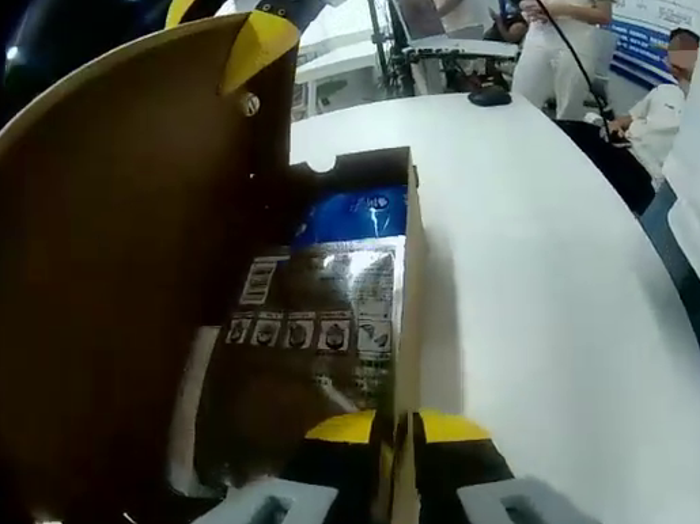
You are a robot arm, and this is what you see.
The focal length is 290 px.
### Estimate depth: the shiny brown labelled packet at 307,323. (Unit: mm) Answer in a sentence.
From where the picture was taken, the shiny brown labelled packet at 307,323 is about 155 millimetres away.

### In this picture, how far from the camera is the blue packet at 355,212? (Unit: mm) Answer in a sentence.
The blue packet at 355,212 appears at a camera distance of 216 millimetres.

### Which is further into the scene, the white table at 551,295 or the surface at 243,429? Answer in a sentence.
Of the white table at 551,295 and the surface at 243,429, the one sitting further away is the white table at 551,295.

### Range to the surface at 498,160? (Unit: mm) Answer in a sentence.
The estimated depth of the surface at 498,160 from the camera is 320 millimetres.

### For my depth test, please say which of the surface at 615,399 and the surface at 498,120 is the farther object. Answer in a sentence.
When the surface at 615,399 and the surface at 498,120 are compared by camera distance, the farther is the surface at 498,120.

### How far off is the surface at 526,428 from whoever took this picture? (Unit: mm) Answer in a sentence.
The photo places the surface at 526,428 at a depth of 130 millimetres.

